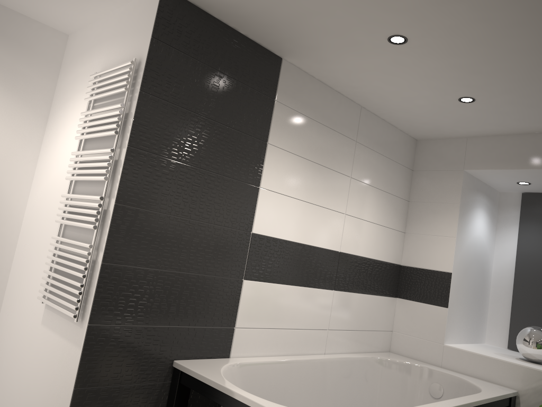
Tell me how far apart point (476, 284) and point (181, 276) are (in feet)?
9.14

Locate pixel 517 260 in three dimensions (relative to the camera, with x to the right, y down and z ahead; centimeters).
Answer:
(220, 64, 417)

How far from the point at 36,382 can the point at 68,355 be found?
35 cm

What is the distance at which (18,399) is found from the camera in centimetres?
246

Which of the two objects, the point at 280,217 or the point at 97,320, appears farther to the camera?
the point at 280,217

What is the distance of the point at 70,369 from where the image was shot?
214 cm

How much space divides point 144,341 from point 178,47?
4.90ft

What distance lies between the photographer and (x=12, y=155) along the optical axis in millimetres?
2975

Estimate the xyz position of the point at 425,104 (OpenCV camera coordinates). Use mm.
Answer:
(1098, -596, 3338)

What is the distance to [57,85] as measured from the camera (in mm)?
3146

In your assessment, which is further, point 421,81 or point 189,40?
point 421,81

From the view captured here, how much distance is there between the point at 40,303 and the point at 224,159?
4.15 ft

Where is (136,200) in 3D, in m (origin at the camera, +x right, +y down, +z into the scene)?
(-0.65, 0.06, 2.28)

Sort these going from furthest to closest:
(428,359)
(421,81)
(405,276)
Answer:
(405,276), (428,359), (421,81)

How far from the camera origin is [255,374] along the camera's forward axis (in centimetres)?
272

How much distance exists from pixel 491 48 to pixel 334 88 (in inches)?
45.1

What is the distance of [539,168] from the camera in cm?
345

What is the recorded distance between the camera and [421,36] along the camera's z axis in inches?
95.9

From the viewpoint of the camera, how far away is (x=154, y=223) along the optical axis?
7.71ft

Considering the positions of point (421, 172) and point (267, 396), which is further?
point (421, 172)

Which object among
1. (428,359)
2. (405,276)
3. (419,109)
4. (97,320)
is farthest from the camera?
(405,276)

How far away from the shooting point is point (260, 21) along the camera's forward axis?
2.57 m

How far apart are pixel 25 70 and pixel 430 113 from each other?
2816 millimetres
